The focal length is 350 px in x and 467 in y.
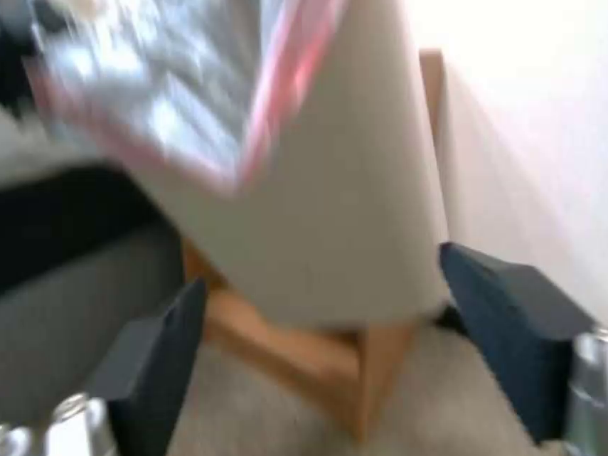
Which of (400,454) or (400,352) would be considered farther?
(400,352)

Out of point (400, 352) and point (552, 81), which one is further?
point (400, 352)

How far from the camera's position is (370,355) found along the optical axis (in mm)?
521

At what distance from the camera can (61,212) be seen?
0.522 meters

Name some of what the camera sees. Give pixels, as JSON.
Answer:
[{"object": "trash can", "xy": [344, 199]}]

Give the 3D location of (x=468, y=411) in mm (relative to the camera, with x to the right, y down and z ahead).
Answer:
(309, 258, 648)

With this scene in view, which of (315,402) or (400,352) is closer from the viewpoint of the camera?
(315,402)

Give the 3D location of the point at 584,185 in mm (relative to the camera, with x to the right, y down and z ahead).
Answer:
(472, -54, 575)

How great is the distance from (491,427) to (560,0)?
54.7cm

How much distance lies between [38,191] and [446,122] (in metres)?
0.695

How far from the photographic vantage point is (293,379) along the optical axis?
2.036 feet

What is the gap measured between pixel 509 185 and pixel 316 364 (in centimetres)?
43.4

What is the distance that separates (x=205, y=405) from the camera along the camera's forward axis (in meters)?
0.622

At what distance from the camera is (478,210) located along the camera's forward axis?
2.235 feet

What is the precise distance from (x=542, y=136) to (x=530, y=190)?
73mm

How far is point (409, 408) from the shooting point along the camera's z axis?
65.8 cm

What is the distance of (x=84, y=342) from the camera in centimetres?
59.6

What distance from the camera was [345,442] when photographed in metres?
0.577
